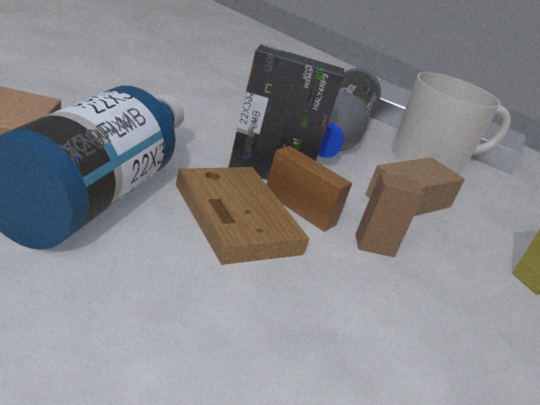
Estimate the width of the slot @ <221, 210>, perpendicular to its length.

0.4 in

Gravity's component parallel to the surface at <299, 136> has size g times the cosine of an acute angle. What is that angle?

0 deg

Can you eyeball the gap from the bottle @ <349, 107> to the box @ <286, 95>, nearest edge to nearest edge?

1.1 in

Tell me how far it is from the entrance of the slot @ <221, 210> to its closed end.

0.5 in

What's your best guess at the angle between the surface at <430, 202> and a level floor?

90 deg

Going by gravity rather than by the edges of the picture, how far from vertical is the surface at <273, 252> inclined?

0 deg

